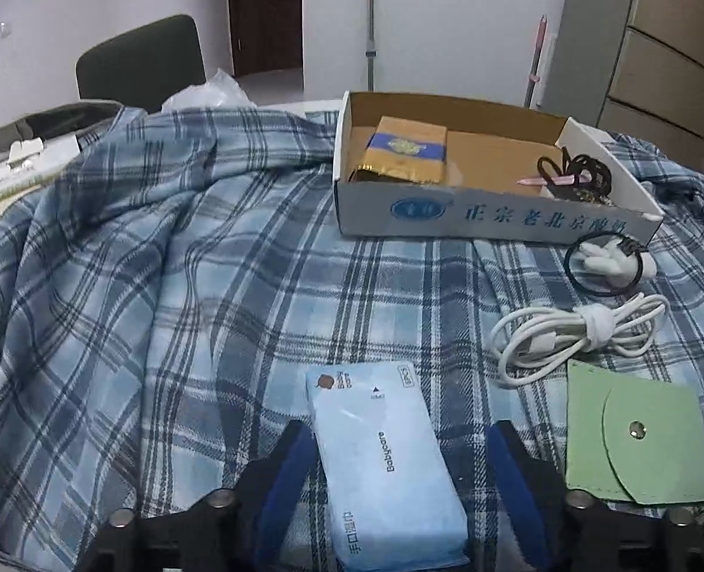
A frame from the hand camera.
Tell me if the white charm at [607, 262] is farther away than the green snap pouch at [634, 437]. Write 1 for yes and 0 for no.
1
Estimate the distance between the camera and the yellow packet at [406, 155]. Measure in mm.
225mm.
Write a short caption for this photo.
Everyday items on a plaid cloth
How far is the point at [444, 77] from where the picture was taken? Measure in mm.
1219mm.
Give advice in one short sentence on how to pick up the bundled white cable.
Grip it around the wrapped middle so the loops stay together.
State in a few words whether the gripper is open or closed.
The gripper is open.
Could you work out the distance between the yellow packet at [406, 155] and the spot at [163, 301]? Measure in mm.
176mm.
